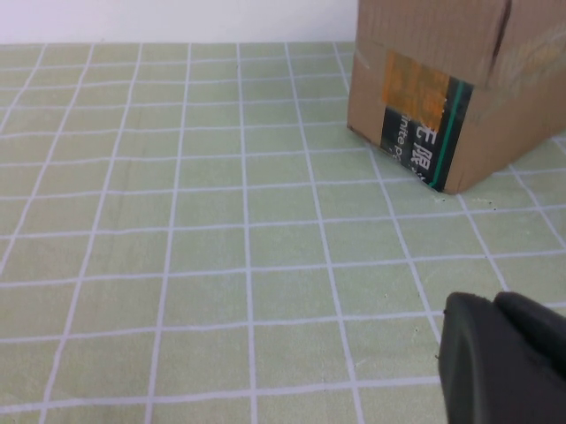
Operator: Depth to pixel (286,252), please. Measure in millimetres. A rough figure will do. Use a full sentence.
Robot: The depth of pixel (286,252) is 335 mm.
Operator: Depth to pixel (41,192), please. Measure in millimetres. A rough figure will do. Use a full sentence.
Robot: The depth of pixel (41,192) is 383 mm.
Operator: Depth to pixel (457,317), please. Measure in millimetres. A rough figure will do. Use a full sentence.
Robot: The depth of pixel (457,317) is 103 mm.
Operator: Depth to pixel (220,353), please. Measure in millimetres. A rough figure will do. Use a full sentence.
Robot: The depth of pixel (220,353) is 279 mm.
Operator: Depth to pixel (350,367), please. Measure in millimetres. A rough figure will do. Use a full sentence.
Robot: The depth of pixel (350,367) is 272 mm.
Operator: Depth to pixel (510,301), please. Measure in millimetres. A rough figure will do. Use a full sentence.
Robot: The depth of pixel (510,301) is 104 mm.
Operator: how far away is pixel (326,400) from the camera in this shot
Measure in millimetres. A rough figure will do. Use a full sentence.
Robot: Along the camera's viewing axis, pixel (326,400) is 258 mm out.
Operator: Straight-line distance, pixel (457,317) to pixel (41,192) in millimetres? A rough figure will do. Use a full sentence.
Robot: The Euclidean distance from pixel (457,317) to pixel (41,192) measures 348 mm.
